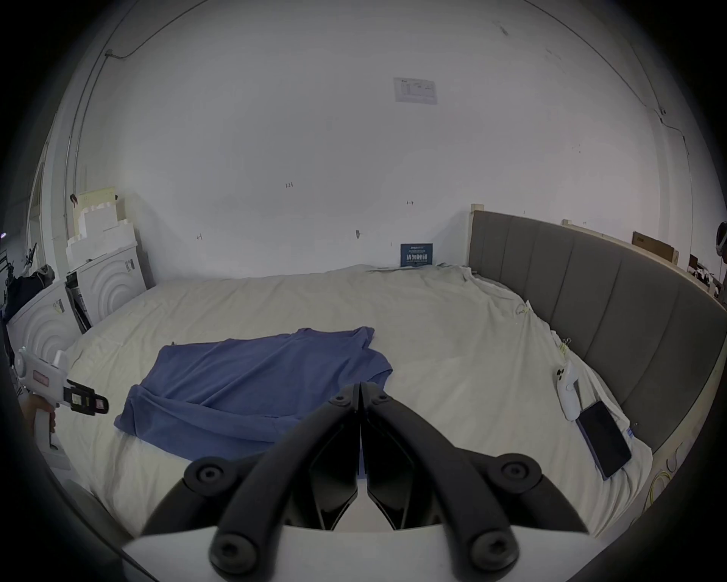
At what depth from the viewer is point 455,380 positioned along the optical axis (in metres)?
0.385

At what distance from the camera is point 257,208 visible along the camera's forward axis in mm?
1014

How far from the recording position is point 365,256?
1.134 metres

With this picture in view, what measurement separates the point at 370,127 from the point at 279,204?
611 millimetres

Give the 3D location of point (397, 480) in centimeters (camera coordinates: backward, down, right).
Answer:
(-6.4, 7.6, 1.4)

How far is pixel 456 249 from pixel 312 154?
918 millimetres

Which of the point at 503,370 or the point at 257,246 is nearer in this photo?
the point at 503,370

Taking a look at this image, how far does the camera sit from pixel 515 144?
2.818ft

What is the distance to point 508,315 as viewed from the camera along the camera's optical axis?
555 mm

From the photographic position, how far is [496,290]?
0.673m

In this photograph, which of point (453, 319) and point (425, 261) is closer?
point (453, 319)

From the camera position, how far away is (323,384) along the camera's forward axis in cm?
39.0

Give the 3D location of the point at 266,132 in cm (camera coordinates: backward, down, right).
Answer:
(-85.2, -83.0, -50.9)

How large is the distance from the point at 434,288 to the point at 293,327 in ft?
1.700

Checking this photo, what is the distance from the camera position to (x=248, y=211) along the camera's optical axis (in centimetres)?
101.7

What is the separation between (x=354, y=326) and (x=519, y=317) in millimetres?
493

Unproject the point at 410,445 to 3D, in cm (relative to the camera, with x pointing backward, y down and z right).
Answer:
(-5.7, 5.0, 1.5)

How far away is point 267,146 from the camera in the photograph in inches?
34.79

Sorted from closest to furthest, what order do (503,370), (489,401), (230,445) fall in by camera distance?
(230,445) < (489,401) < (503,370)

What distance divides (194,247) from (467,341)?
59.56 inches

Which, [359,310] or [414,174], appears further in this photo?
[414,174]

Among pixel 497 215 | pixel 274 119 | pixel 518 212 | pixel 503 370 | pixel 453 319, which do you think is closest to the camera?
pixel 503 370

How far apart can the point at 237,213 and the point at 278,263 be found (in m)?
0.382
